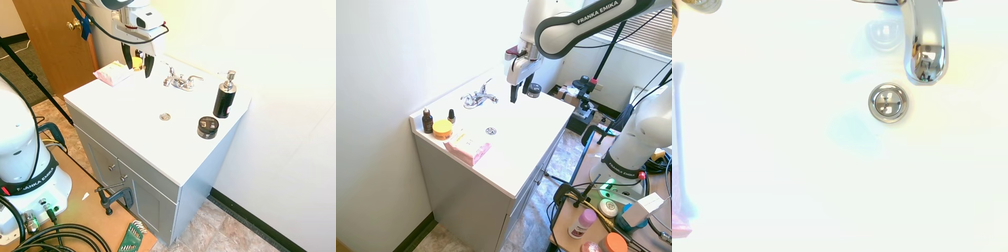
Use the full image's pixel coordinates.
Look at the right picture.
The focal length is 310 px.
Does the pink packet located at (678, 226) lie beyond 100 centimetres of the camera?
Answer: No.
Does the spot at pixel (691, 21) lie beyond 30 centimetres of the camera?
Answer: Yes.
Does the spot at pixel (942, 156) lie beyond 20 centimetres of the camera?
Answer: Yes.
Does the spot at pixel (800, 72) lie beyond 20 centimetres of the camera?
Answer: Yes.
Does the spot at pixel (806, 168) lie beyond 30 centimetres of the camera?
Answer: Yes.
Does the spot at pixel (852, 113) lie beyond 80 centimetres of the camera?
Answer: No.
